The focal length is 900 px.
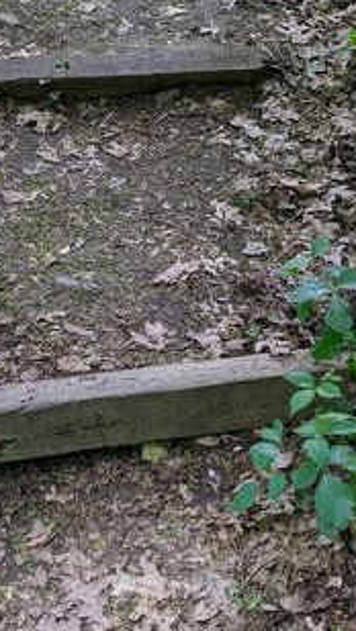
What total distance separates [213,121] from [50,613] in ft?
8.03

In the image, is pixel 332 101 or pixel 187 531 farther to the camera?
pixel 332 101

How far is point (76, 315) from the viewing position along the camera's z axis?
11.0ft

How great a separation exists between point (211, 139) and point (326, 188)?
658mm

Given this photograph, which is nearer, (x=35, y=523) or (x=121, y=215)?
(x=35, y=523)

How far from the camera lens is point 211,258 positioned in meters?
3.58

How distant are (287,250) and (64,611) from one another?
1.62 m

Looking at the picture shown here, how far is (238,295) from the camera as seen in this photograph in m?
3.42

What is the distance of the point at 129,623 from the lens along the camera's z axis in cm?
265

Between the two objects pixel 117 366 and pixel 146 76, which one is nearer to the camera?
pixel 117 366

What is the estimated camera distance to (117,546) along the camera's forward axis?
2799 millimetres

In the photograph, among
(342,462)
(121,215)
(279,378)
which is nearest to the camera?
(342,462)

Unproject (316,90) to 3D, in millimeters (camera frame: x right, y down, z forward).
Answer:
(668, -1086, 4292)

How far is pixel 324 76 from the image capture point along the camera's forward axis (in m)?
4.34

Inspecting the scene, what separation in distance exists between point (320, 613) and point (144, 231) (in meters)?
1.68

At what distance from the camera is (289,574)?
270 cm

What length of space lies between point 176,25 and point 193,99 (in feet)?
2.29

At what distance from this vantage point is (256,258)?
3.56 meters

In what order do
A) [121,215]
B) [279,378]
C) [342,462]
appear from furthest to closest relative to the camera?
[121,215] → [279,378] → [342,462]

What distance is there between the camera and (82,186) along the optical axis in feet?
12.8

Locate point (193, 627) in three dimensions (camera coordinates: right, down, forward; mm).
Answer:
(39, 870, 2638)

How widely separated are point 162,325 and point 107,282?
0.32 meters

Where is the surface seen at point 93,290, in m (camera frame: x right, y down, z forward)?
(-0.33, -0.10, 3.45)
